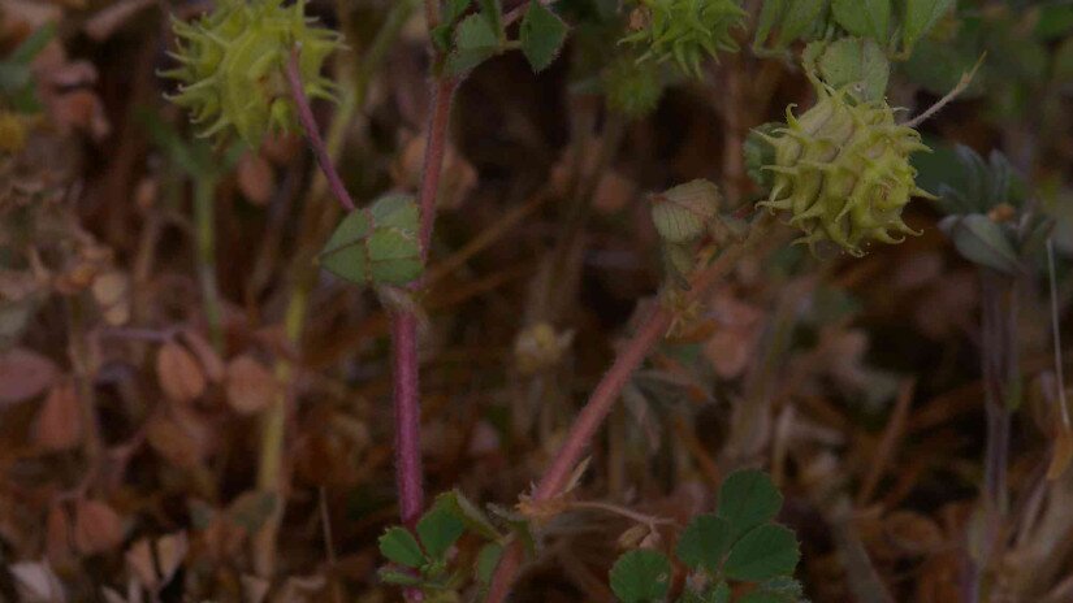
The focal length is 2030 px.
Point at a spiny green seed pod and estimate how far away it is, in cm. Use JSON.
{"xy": [844, 170], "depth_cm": 14.9}
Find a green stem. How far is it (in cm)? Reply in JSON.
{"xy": [208, 257], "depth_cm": 22.0}
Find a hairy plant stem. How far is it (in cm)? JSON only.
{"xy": [407, 322], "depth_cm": 17.0}
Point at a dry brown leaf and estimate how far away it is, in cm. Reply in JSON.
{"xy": [180, 439], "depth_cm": 20.6}
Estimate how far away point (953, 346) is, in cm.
25.0
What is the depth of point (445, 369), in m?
0.236
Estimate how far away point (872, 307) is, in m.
0.254
